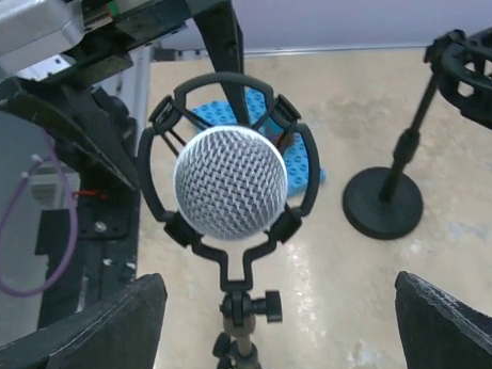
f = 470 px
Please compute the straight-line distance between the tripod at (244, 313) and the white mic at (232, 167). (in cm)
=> 10.6 cm
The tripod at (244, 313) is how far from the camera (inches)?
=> 10.7 in
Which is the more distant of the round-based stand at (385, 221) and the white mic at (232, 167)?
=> the round-based stand
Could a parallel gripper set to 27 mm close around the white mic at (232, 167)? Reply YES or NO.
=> NO
